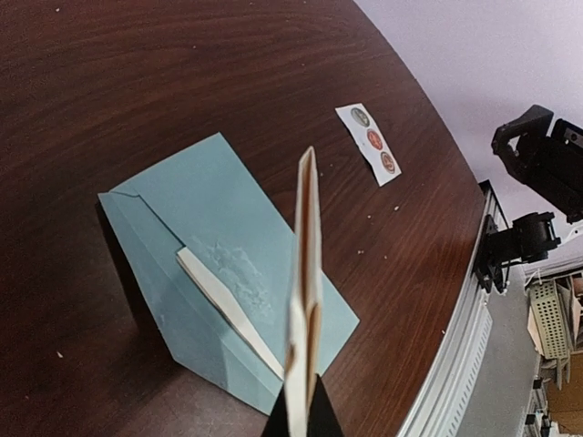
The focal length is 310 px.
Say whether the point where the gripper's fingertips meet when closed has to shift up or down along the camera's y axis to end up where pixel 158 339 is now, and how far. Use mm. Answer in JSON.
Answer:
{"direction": "down", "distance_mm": 21}

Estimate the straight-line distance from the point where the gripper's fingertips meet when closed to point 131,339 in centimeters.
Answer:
13.7

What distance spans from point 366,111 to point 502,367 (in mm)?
543

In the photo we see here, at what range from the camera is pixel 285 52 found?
34.9 centimetres

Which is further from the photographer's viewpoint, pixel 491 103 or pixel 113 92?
pixel 491 103

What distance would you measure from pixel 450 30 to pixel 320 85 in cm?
42.2

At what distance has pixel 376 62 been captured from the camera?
1.630 feet

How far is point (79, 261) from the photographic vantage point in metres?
0.164

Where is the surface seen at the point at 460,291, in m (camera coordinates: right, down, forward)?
(0.253, 0.101, 0.432)

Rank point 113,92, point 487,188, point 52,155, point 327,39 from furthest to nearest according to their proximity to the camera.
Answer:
point 487,188 → point 327,39 → point 113,92 → point 52,155

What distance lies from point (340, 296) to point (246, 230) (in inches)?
4.26

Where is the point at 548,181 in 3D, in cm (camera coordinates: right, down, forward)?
(20.2, -3.7, 19.0)

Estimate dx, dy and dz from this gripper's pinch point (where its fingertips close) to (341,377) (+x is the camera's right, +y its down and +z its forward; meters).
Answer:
(0.037, 0.084, 0.164)

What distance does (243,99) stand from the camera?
11.23 inches

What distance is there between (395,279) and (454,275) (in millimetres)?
158

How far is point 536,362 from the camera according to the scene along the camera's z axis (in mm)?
643

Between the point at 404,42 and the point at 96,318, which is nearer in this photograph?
the point at 96,318

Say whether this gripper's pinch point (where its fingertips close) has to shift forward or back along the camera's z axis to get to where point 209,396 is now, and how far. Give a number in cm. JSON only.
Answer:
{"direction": "forward", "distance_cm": 9.5}

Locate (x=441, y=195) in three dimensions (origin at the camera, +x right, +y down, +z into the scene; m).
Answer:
(0.239, -0.055, 0.478)

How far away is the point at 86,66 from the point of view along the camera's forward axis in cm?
19.4

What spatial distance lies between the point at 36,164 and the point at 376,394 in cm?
36.0

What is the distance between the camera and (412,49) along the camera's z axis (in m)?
0.591

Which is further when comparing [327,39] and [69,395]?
[327,39]

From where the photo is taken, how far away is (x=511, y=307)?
1.869 ft

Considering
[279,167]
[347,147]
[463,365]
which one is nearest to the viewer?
[279,167]

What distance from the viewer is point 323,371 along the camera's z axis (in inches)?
9.81

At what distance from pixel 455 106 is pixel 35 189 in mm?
742
